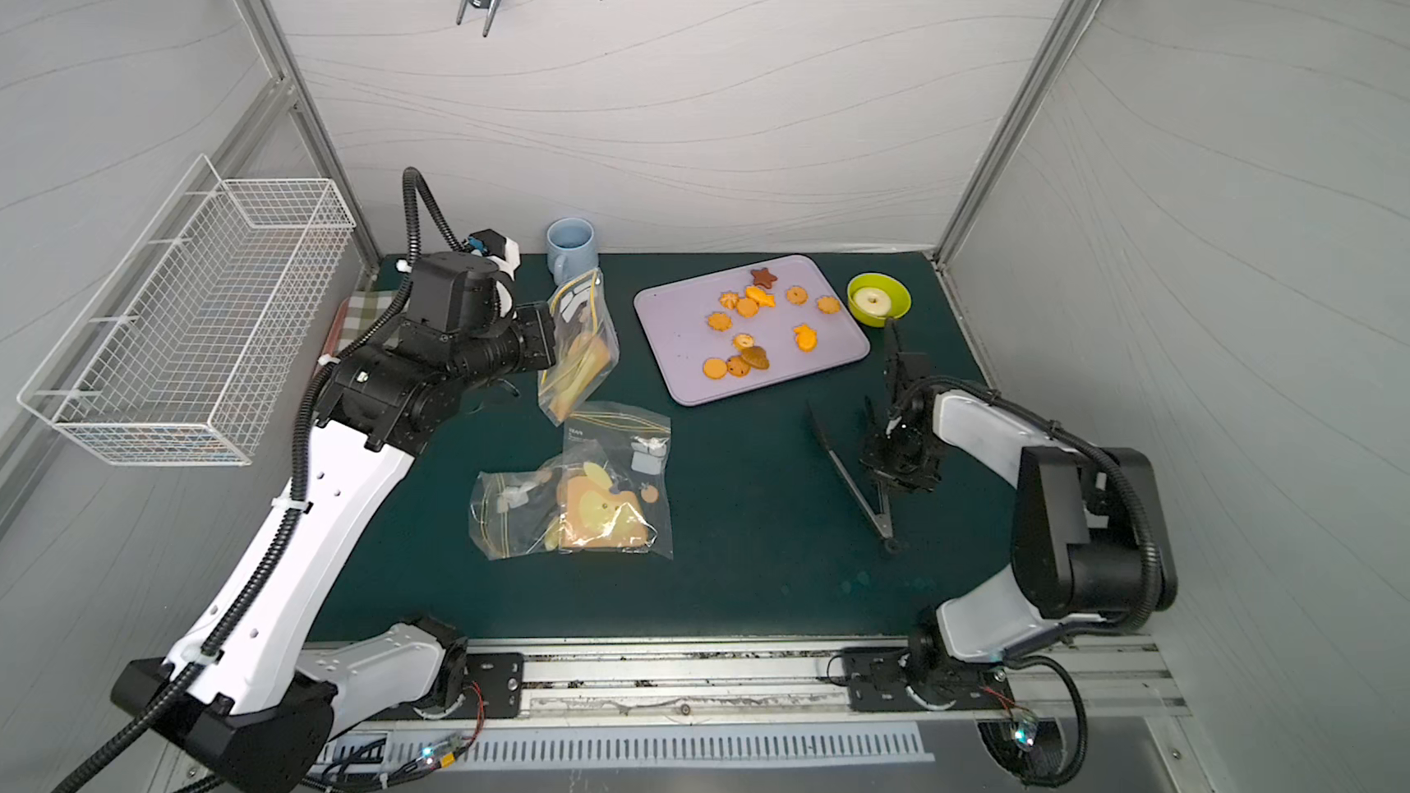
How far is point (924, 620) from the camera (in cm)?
69.4
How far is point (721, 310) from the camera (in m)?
1.14
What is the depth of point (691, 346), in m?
1.09
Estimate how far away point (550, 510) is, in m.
0.85
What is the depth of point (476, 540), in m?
0.84
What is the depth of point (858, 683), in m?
0.75
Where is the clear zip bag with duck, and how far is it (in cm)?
(578, 501), 86.1 cm
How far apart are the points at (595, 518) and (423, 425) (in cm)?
46.0
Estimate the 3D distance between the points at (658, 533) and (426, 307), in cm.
51.9
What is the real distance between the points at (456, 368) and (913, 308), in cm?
87.5
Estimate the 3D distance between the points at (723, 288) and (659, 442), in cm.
35.7
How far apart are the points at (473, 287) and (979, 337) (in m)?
1.06
